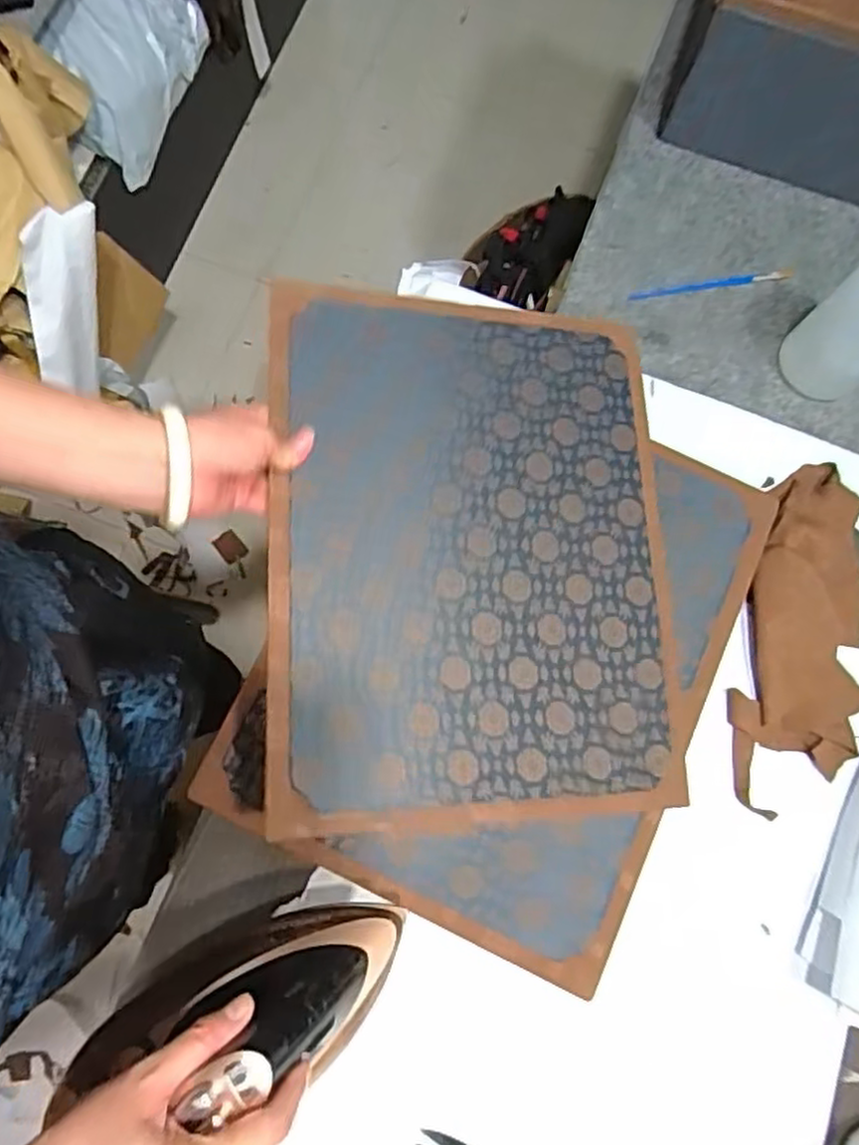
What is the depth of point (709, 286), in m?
0.688
